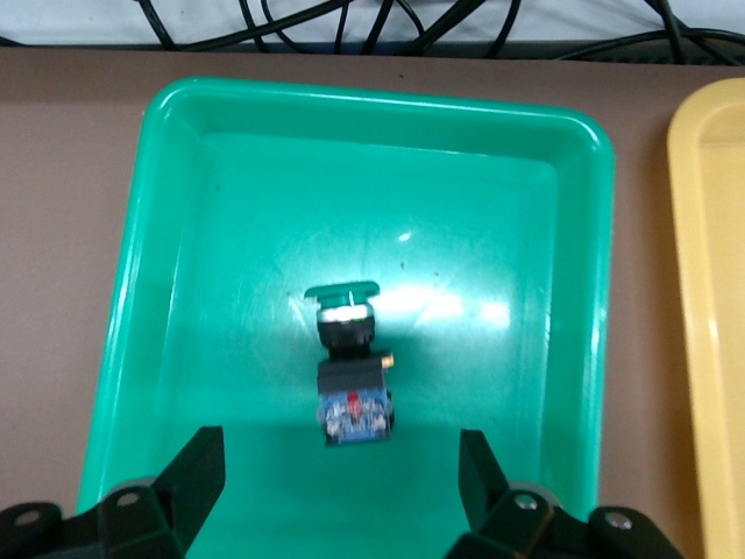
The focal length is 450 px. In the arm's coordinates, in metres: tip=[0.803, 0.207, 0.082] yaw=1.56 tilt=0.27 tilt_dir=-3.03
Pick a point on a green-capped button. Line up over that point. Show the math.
Green-capped button: at (349, 367)
Where the gripper would land: (355, 422)
Offset right in the image ≈ -0.002 m
Offset up in the image ≈ 0.026 m
Image right, in the arm's axes = (cos(yaw), sin(yaw)) = (cos(1.56), sin(1.56)) = (0.011, 1.000)
Image up, in the arm's axes = (-sin(yaw), cos(yaw)) = (-1.000, 0.011)
Move = offset right × image right + offset up × image up = -0.002 × (0.011, 1.000) + 0.026 × (-1.000, 0.011) = (-0.026, -0.002) m
New position = tip + move = (0.803, 0.207) + (-0.026, -0.002) = (0.777, 0.205) m
Length of the move = √((-0.026)² + (-0.002)²) = 0.026 m
Lined up before the move (within 0.02 m)? 0.026 ≥ 0.02, so no
